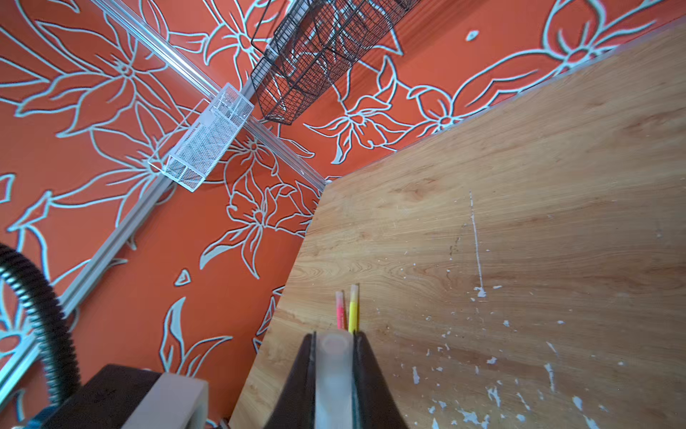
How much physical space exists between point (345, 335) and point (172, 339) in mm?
682

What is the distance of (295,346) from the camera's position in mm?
556

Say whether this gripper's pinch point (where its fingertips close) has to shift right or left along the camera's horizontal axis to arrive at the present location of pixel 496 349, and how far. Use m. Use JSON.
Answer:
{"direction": "right", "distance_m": 0.192}

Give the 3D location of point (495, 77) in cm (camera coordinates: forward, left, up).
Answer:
(48.1, -32.1, 24.4)

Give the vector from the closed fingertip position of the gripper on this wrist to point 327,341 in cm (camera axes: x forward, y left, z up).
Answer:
(0.6, 0.2, -0.2)

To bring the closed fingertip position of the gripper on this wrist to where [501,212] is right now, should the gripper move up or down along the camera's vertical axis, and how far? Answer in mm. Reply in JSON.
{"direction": "up", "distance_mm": 43}

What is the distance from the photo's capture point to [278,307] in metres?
0.707

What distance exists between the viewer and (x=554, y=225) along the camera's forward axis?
1.006 ft

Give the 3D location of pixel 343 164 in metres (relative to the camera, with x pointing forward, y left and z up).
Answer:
(0.847, -0.030, 0.140)

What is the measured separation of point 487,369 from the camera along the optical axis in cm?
28.1

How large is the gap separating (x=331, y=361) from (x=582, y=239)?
34.4 centimetres

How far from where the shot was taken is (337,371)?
0.308 ft

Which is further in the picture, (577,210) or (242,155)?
(242,155)

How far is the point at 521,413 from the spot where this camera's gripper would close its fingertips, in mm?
281

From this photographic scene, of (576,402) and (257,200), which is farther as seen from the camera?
(257,200)

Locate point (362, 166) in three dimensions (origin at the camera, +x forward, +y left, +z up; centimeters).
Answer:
(82.1, -9.2, 13.2)

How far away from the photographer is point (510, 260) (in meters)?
0.323

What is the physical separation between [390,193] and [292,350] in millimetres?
417

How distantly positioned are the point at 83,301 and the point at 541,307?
2.653ft

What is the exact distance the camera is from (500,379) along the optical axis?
10.56 inches

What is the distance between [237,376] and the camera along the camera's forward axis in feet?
2.182

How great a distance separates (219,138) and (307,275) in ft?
1.360

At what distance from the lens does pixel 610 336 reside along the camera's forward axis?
227mm

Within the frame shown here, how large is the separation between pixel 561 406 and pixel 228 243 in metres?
0.726

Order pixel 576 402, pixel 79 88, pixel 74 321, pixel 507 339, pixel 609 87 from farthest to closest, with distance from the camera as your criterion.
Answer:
pixel 79 88, pixel 74 321, pixel 609 87, pixel 507 339, pixel 576 402

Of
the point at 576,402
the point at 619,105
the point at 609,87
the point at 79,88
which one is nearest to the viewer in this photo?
the point at 576,402

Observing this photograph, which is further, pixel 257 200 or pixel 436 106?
pixel 257 200
